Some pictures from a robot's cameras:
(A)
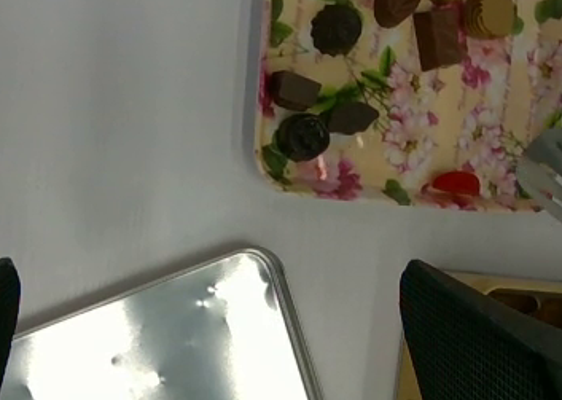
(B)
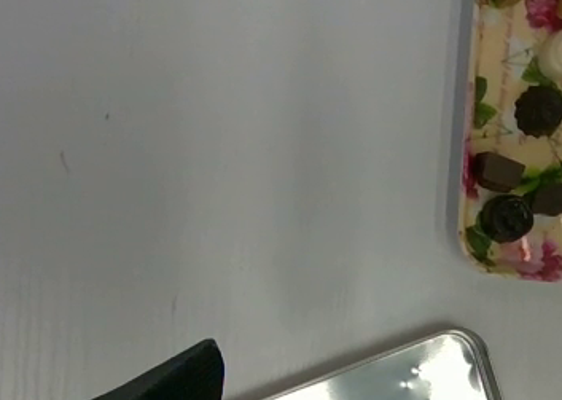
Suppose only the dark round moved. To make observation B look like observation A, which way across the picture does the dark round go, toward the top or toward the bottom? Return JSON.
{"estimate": "toward the top"}
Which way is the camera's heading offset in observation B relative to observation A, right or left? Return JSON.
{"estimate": "left"}
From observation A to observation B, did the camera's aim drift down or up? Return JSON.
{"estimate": "up"}
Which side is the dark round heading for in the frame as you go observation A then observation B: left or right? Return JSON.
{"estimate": "right"}
